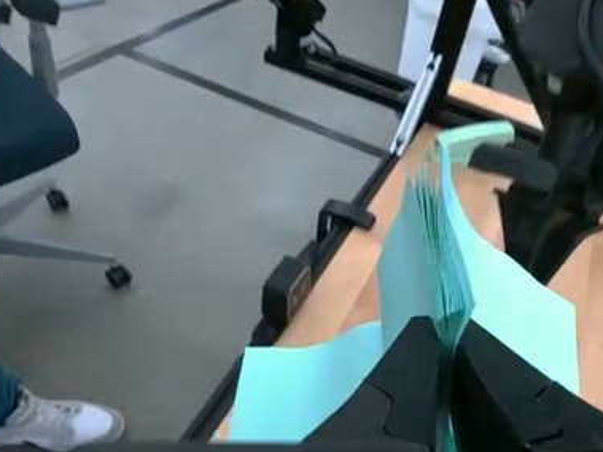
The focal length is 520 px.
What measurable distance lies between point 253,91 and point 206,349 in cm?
136.9

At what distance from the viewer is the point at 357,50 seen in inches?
112.26

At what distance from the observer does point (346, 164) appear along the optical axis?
2.08 m

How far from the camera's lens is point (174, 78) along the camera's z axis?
2427mm

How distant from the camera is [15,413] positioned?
1.12 meters

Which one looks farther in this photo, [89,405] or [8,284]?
[8,284]

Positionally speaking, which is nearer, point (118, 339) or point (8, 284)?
point (118, 339)

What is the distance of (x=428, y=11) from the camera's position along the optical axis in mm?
2139

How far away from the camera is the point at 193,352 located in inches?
55.70

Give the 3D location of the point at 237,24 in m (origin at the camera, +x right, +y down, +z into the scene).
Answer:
(-0.326, -1.083, 2.910)

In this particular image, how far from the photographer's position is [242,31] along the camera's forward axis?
285.6 centimetres

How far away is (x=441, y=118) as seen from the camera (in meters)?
0.77

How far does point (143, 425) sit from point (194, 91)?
1528 millimetres

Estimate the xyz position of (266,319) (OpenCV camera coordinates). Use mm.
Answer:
(-31, 87, 488)

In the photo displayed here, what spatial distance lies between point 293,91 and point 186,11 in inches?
35.73

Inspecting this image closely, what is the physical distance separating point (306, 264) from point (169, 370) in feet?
3.32

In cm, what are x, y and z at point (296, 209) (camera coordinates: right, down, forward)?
(-0.9, -5.8, 186.0)

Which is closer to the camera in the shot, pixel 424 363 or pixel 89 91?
pixel 424 363

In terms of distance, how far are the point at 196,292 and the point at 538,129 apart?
110.0 cm

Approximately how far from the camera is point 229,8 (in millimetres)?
3050

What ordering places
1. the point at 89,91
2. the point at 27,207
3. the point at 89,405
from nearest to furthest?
the point at 89,405 → the point at 27,207 → the point at 89,91

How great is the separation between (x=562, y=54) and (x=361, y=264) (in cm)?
30.9

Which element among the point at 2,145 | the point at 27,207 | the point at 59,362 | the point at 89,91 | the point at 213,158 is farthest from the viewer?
the point at 89,91
